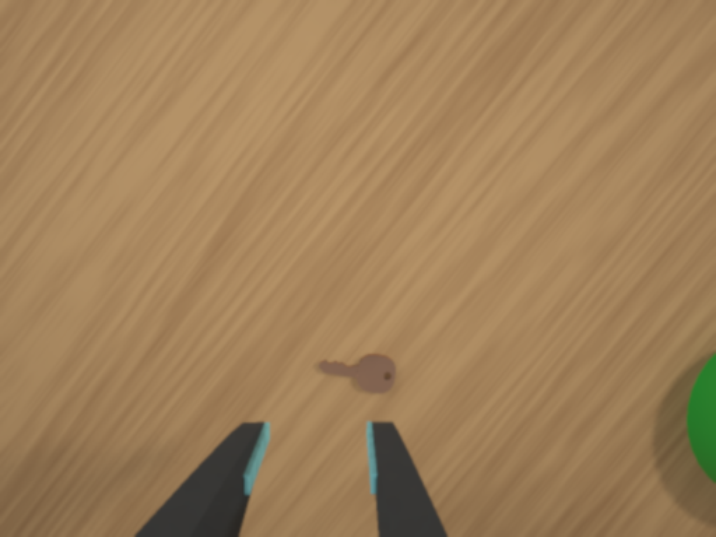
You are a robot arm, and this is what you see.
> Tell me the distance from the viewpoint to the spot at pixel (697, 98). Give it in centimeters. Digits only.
23.1
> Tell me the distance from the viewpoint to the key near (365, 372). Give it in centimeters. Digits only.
23.3
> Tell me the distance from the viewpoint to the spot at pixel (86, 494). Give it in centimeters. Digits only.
23.8
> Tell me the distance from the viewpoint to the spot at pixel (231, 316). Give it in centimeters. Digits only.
23.4
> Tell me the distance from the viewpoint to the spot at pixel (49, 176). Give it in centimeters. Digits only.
22.8
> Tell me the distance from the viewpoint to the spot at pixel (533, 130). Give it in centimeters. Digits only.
23.1
